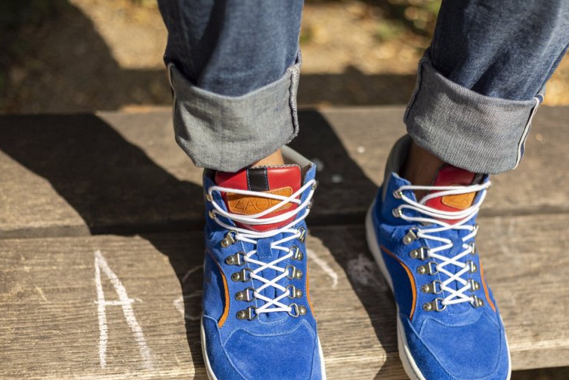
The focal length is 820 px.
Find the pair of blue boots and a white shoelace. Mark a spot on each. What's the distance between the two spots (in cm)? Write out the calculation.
Pair of blue boots: at (279, 293), depth ≈ 74.9 cm
White shoelace: at (275, 244), depth ≈ 75.4 cm
Gap across the image ≈ 4.4 cm
Depth gap = 75.4 - 74.9 = 0.5 cm
Straight-line distance = sqrt(gap across the image^2 + depth gap^2) = sqrt(4.4^2 + 0.5^2) = 4.4 cm
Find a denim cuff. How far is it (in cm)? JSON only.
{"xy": [467, 123], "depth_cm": 68.2}
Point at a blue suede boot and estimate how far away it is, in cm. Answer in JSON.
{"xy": [441, 288], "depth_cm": 76.6}
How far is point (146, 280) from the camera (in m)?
0.821
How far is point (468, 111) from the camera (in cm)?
67.5
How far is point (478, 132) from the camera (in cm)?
68.6
